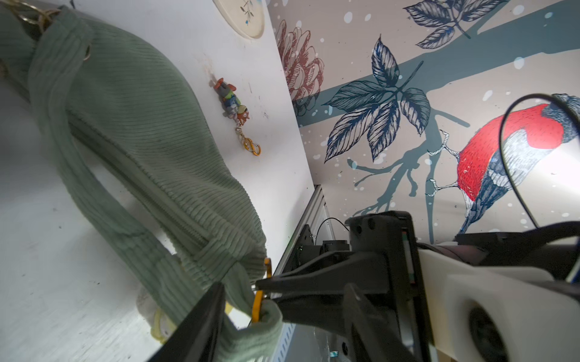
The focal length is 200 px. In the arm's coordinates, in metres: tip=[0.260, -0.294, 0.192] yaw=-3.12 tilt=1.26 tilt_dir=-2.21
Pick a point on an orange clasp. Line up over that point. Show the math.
Orange clasp: at (258, 305)
Where the gripper would land: (286, 291)
Offset right in the image: about 0.017 m, after correcting for the viewing angle (in raw pixels, the point is left of the landing spot)
Offset up in the image: about -0.009 m
Image right, in the arm's axes = (cos(yaw), sin(yaw)) = (cos(-3.12), sin(-3.12)) = (-1.000, -0.022)
Image up, in the arm's axes = (-sin(yaw), cos(yaw)) = (0.022, -1.000)
Move = offset right * image right + offset up * image up = 0.017 * (-1.000, -0.022) + (-0.009) * (0.022, -1.000) = (-0.017, 0.009) m
Goal = tip + move = (0.260, -0.294) + (-0.017, 0.009) = (0.243, -0.285) m
Distance to move = sqrt((-0.017)^2 + 0.009^2) = 0.019 m
Lined up to begin with (within 0.02 m)? 0.019 < 0.02, so yes
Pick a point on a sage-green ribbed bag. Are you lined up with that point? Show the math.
Sage-green ribbed bag: at (141, 131)
Where the gripper would land: (286, 291)
Offset right in the image: about -0.011 m
Offset up in the image: about 0.123 m
Image right, in the arm's axes = (cos(yaw), sin(yaw)) = (cos(-3.12), sin(-3.12)) = (-1.000, -0.022)
Image up, in the arm's axes = (-sin(yaw), cos(yaw)) = (0.022, -1.000)
Move = offset right * image right + offset up * image up = -0.011 * (-1.000, -0.022) + 0.123 * (0.022, -1.000) = (0.014, -0.123) m
Goal = tip + move = (0.260, -0.294) + (0.014, -0.123) = (0.274, -0.417) m
Distance to move = sqrt(0.014^2 + (-0.123)^2) = 0.124 m
Lined up (within 0.02 m)? 0.124 >= 0.02, so no
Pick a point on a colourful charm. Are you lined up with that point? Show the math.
Colourful charm: at (232, 101)
Where the gripper would land: (286, 291)
Offset right in the image: about 0.108 m, after correcting for the viewing angle (in raw pixels, the point is left of the landing spot)
Offset up in the image: about 0.250 m
Image right, in the arm's axes = (cos(yaw), sin(yaw)) = (cos(-3.12), sin(-3.12)) = (-1.000, -0.022)
Image up, in the arm's axes = (-sin(yaw), cos(yaw)) = (0.022, -1.000)
Move = offset right * image right + offset up * image up = 0.108 * (-1.000, -0.022) + 0.250 * (0.022, -1.000) = (-0.102, -0.252) m
Goal = tip + move = (0.260, -0.294) + (-0.102, -0.252) = (0.158, -0.546) m
Distance to move = sqrt((-0.102)^2 + (-0.252)^2) = 0.272 m
Lined up (within 0.02 m)? 0.272 >= 0.02, so no
